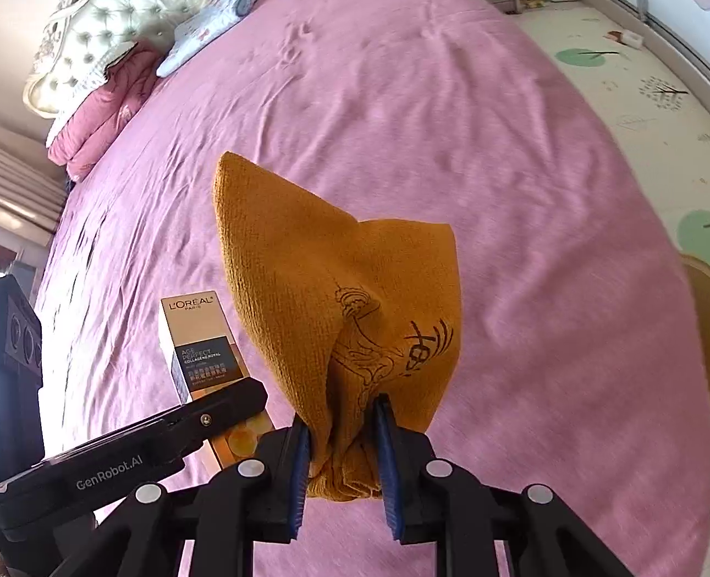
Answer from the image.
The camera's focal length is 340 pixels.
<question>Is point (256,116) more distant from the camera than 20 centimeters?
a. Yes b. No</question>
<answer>a</answer>
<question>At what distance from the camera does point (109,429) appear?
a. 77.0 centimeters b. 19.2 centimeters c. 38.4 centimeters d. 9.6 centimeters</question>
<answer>c</answer>
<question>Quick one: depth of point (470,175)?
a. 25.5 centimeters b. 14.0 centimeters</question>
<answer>a</answer>
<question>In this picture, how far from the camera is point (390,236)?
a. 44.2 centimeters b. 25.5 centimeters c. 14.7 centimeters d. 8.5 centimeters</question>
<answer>c</answer>
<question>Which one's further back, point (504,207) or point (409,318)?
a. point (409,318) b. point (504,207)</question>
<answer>b</answer>
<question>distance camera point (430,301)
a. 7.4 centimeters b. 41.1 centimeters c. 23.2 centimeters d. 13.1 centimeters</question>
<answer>d</answer>
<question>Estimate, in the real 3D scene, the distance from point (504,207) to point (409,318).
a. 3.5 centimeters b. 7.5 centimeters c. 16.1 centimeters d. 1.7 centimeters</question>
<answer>c</answer>
